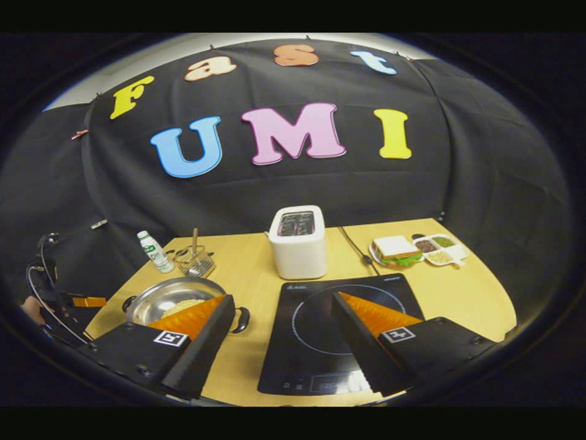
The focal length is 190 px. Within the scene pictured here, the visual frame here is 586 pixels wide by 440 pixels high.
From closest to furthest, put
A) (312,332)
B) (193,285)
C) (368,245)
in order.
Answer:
(312,332) < (193,285) < (368,245)

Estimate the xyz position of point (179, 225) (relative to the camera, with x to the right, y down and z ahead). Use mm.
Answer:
(-516, 20, 725)

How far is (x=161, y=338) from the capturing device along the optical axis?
5.1 centimetres

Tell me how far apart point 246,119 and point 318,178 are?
356 mm

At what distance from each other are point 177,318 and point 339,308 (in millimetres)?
115

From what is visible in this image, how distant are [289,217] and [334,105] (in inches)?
19.00

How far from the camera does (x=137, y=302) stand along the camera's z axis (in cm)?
25.6

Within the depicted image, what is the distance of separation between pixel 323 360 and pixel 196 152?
2.518 feet

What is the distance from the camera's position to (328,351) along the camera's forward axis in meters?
0.19

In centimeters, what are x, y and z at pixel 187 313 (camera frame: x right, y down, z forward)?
(-7.0, 7.0, 9.2)

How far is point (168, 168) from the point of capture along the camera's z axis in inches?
23.63

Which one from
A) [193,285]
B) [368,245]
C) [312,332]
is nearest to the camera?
[312,332]

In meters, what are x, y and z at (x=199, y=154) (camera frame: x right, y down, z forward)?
(-0.344, -0.287, 0.586)

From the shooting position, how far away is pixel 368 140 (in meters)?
0.57

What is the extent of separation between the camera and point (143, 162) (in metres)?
0.57

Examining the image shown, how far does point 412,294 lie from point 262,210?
0.60 metres

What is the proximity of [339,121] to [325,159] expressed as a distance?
180 mm

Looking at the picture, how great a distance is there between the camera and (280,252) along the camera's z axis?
388 mm

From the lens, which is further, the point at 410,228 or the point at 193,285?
the point at 410,228

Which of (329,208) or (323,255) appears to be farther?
(329,208)

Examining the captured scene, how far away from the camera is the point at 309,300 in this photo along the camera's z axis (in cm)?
30.8

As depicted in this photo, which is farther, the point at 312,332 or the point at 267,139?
the point at 267,139

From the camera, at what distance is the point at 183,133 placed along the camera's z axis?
1.749 feet
